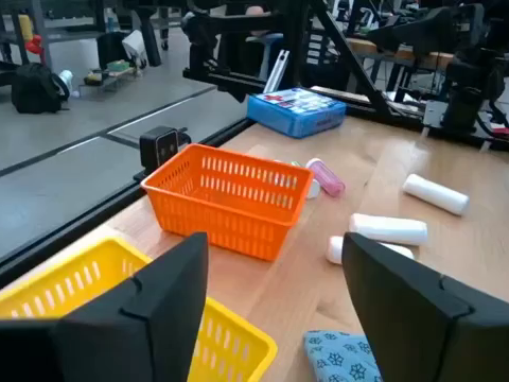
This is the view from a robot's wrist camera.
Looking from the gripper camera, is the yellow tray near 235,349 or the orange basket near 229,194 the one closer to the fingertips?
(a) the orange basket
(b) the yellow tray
(b) the yellow tray
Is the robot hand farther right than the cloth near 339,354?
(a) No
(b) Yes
(a) No
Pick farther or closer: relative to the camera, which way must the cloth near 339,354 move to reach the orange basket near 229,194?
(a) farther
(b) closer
(a) farther
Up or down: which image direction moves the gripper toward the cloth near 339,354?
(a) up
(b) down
(b) down
